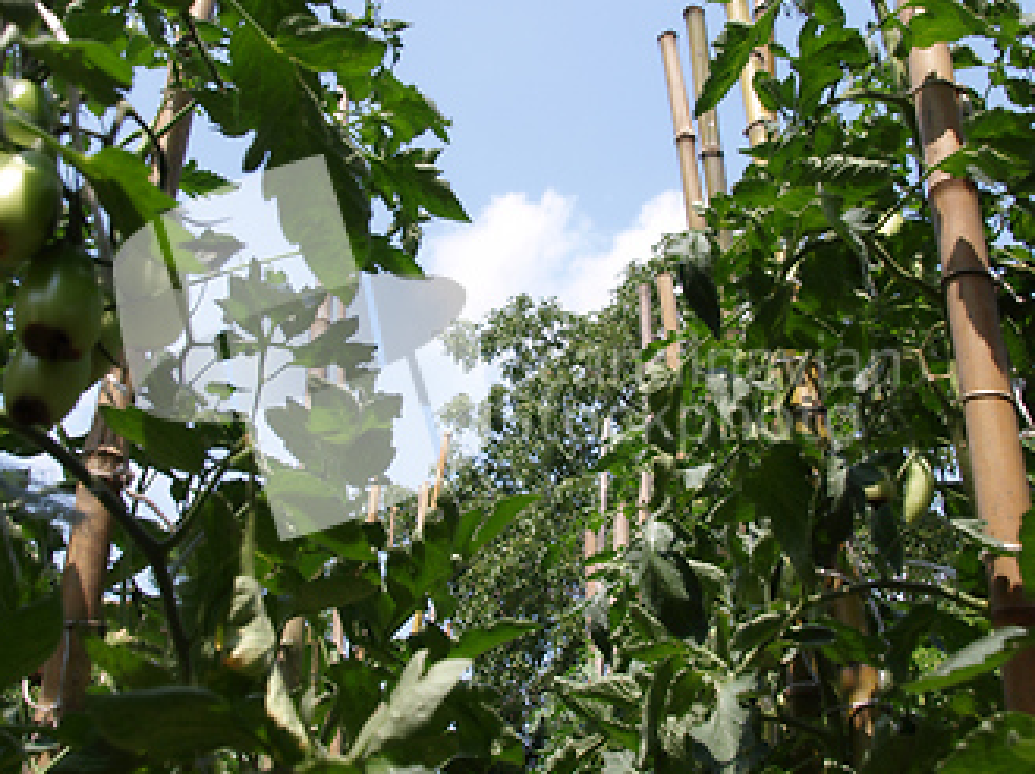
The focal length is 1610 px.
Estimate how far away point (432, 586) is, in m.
1.231
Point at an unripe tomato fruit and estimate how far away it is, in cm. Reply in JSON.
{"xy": [11, 209], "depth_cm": 82.5}
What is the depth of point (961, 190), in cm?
129.3
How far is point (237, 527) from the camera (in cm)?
94.9
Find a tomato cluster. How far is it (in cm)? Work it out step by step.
Location: (42, 259)
Edges: (7, 89), (67, 413)
Span in the image = √((67 - 7)² + (413 - 89)²) = 330 px
True span ≈ 17.6 cm
Depth = focal length × true span / span in the image = 1610 × 17.6 / 330 = 85.9 cm
